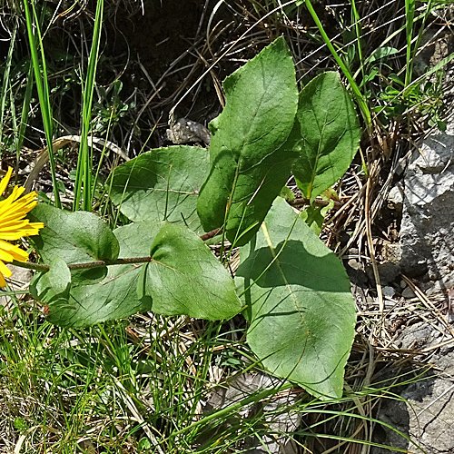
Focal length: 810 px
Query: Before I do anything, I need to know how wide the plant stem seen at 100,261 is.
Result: 3 mm
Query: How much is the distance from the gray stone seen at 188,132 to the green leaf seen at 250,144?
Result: 141 mm
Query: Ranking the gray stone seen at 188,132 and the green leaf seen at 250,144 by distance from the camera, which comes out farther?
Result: The gray stone
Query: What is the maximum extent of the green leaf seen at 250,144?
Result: 94 mm
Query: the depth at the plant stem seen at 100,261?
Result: 377 mm
